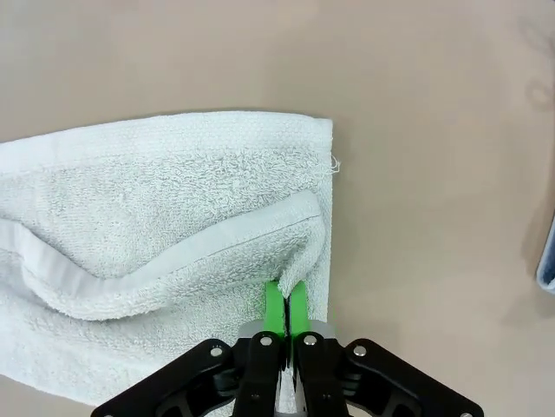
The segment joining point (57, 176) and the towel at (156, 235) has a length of 7 cm.
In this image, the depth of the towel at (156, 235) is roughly 15 cm.
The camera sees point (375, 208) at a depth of 15 cm.
